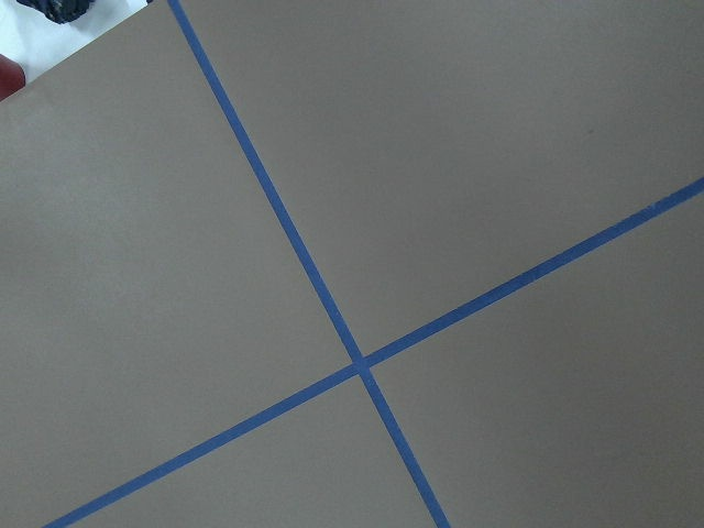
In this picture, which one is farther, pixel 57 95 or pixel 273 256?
pixel 57 95

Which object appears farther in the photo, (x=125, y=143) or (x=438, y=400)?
(x=125, y=143)

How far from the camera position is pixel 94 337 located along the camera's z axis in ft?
1.567

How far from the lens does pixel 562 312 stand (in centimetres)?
41.1

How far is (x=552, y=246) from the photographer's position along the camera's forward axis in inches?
16.37

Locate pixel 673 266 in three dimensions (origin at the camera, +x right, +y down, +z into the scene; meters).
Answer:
(0.252, 0.000, 0.400)

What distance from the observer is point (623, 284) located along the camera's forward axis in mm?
405

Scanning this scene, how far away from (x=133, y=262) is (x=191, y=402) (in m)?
0.140

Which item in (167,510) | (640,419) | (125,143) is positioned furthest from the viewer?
(125,143)

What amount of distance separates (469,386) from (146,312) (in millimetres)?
294

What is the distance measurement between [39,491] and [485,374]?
16.67 inches

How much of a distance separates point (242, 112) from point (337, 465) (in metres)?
0.324

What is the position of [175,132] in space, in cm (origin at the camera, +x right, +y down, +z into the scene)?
(-16.6, -12.6, 47.9)

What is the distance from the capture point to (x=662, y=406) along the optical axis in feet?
1.292

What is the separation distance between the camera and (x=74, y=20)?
602 mm

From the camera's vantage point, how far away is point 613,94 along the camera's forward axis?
417 mm

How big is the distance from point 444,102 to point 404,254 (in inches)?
5.32

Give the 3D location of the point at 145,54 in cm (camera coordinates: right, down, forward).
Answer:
(-19.8, -20.4, 49.0)

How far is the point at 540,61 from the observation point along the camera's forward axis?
1.405 feet

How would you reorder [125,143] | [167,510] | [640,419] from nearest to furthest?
1. [640,419]
2. [167,510]
3. [125,143]

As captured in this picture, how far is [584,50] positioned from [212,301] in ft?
1.259

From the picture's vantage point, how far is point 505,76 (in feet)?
1.418

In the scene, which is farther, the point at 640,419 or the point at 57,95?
the point at 57,95
